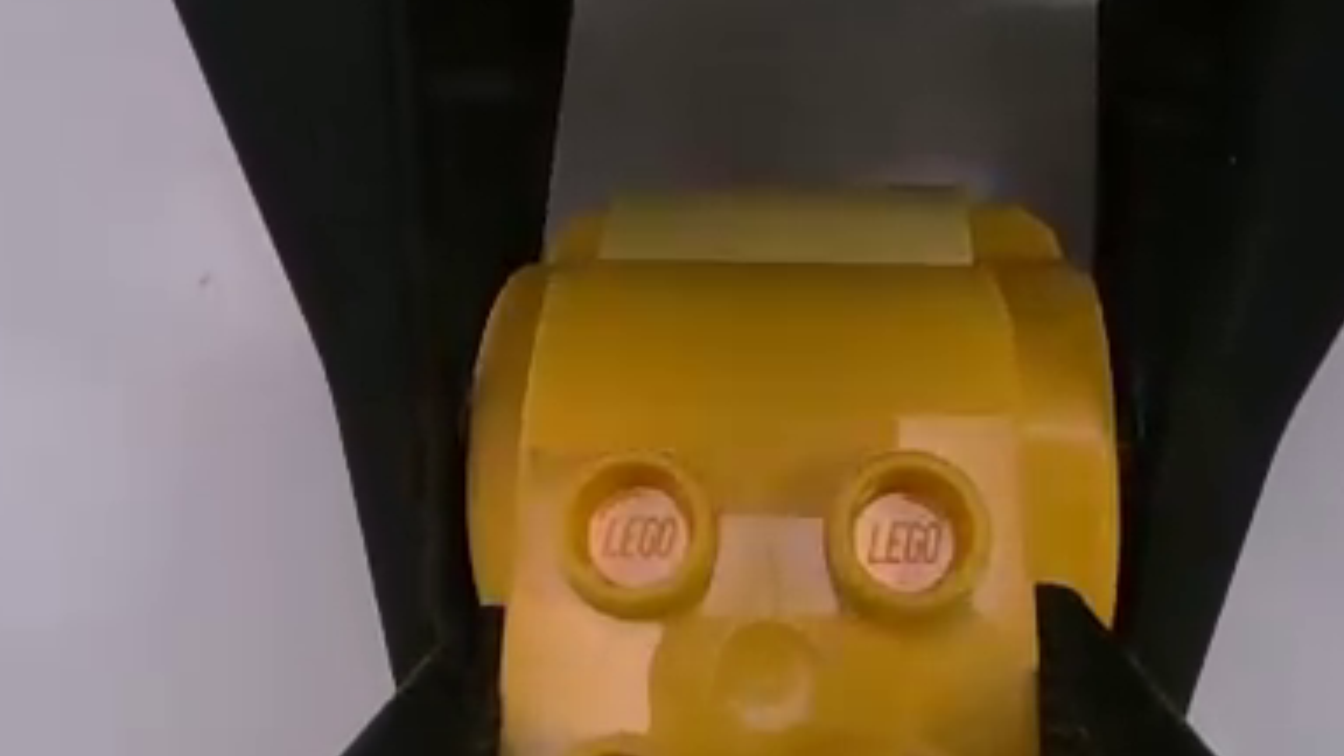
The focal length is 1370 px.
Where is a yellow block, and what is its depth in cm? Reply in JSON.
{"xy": [768, 488], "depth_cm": 8.3}
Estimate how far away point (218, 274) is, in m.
0.15
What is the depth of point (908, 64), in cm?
15.8
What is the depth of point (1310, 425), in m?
0.14
